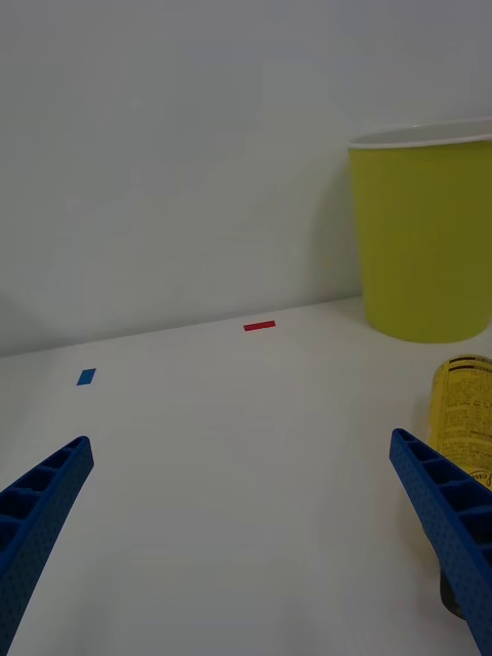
Prompt: Checking: how far is the surface at (303, 283) from my camera right now?
a) 618 millimetres b) 950 millimetres c) 2244 millimetres d) 1460 millimetres
Response: a) 618 millimetres

Prompt: Give me the range from the camera to the surface at (182, 438).
a) 400 millimetres b) 267 millimetres
Response: a) 400 millimetres

Prompt: The surface at (26, 454) — depth?
a) 861 millimetres b) 409 millimetres c) 282 millimetres d) 594 millimetres
Response: b) 409 millimetres

Prompt: Camera-to-surface at (350, 160) range?
a) 452 millimetres b) 112 millimetres c) 225 millimetres
Response: a) 452 millimetres

Prompt: Please report the distance between the lens and the surface at (366, 474).
a) 328 millimetres b) 213 millimetres c) 507 millimetres d) 782 millimetres
Response: a) 328 millimetres

Prompt: The surface at (178, 634) — depth?
a) 152 millimetres b) 243 millimetres c) 387 millimetres
Response: b) 243 millimetres

Prompt: What's the depth to the surface at (436, 415)?
a) 71 millimetres b) 313 millimetres c) 191 millimetres d) 116 millimetres
Response: b) 313 millimetres

